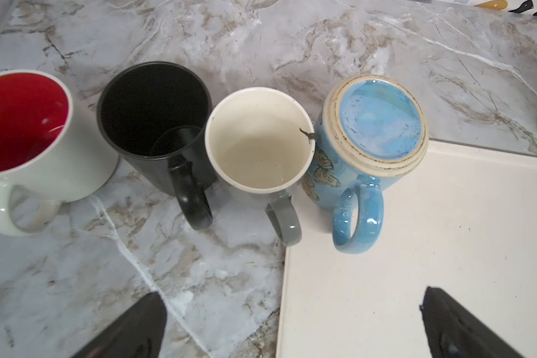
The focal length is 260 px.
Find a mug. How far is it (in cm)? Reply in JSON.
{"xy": [371, 131], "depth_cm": 18.7}
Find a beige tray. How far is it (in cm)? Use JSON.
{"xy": [495, 226], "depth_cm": 29.9}
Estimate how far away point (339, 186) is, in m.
0.21
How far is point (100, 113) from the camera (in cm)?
19.0
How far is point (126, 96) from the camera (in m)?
0.21
